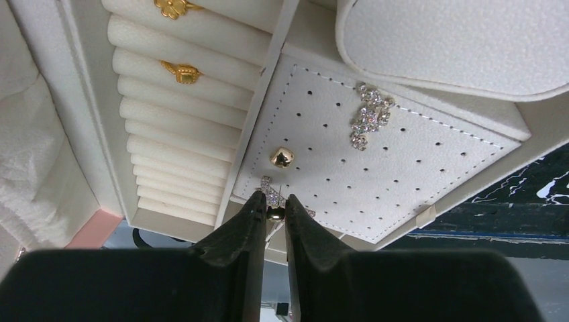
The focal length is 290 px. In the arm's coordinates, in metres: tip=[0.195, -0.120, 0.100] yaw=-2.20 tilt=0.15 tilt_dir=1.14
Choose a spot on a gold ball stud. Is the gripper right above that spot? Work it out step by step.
Gold ball stud: at (282, 157)
Spot straight below the gripper: (277, 181)
Gap right in the picture ≈ 0.002 m
Gap up in the picture ≈ 0.021 m
Picture right, in the arm's axes = (cos(yaw), sin(yaw)) = (cos(-2.20), sin(-2.20)) = (-0.589, -0.808)
Picture up, in the arm's axes = (-sin(yaw), cos(yaw)) = (0.808, -0.589)
Move = gap right · picture right + gap up · picture up = 0.002 · (-0.589, -0.808) + 0.021 · (0.808, -0.589) = (0.016, -0.014) m
Goal = tip + move = (0.195, -0.120) + (0.016, -0.014) = (0.211, -0.134) m
Distance to move = √(0.016² + (-0.014)²) = 0.021 m
Lined up (within 0.02 m)? 0.021 ≥ 0.02, so no
